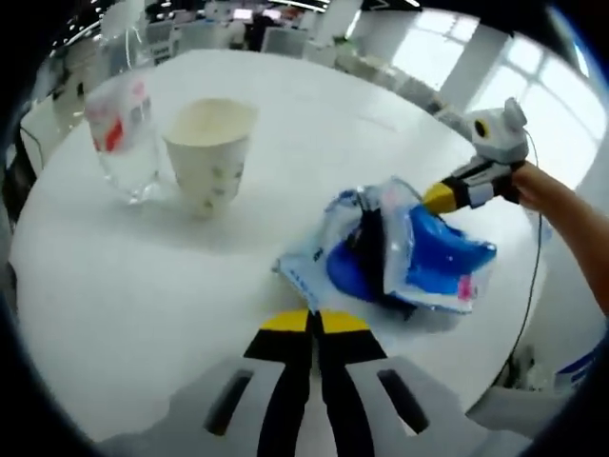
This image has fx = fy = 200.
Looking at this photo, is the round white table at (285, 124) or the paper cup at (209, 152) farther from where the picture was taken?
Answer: the round white table
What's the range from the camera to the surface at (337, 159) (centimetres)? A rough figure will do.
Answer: about 27 centimetres
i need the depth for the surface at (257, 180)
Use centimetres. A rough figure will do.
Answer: about 20 centimetres
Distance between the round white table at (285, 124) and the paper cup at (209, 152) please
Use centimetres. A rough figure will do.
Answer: about 21 centimetres
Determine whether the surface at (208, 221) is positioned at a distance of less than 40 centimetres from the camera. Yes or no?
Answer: yes
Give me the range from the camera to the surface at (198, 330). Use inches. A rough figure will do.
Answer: about 4 inches
